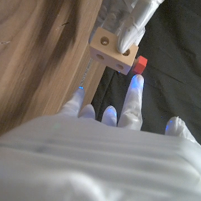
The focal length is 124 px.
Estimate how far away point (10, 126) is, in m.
0.187
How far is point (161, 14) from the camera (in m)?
0.721
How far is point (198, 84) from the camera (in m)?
0.702
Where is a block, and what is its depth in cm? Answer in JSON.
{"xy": [113, 51], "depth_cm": 16.4}
